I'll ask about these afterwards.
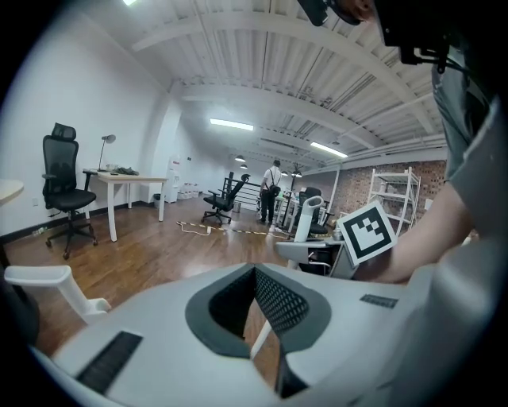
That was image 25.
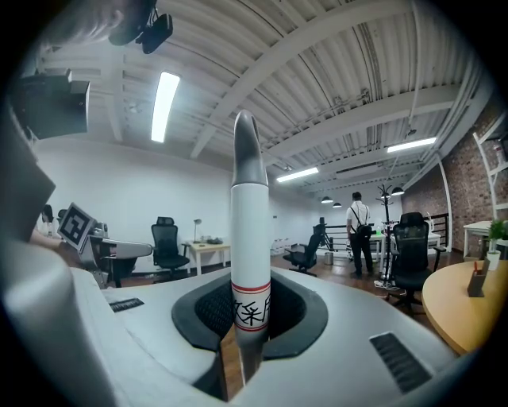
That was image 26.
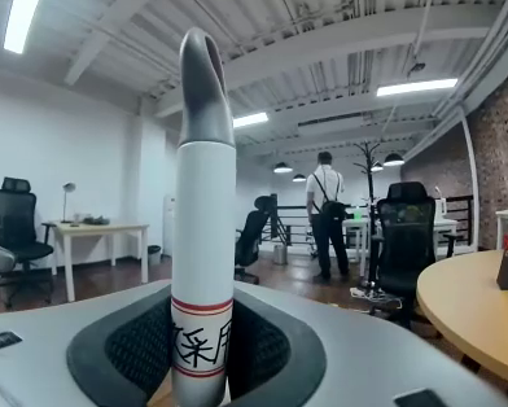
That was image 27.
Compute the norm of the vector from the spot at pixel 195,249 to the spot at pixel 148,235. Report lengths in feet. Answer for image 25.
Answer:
4.1
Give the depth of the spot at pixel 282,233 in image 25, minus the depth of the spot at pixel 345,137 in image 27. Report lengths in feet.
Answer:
-13.6
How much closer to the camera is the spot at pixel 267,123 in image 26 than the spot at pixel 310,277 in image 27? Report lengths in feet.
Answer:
4.3
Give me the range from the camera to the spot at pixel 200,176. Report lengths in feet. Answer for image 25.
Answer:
27.6
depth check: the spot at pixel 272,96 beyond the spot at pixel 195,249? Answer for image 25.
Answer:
Yes.
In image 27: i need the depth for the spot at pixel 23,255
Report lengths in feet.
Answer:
5.4
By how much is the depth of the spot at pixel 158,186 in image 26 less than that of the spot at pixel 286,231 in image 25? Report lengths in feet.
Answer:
3.8
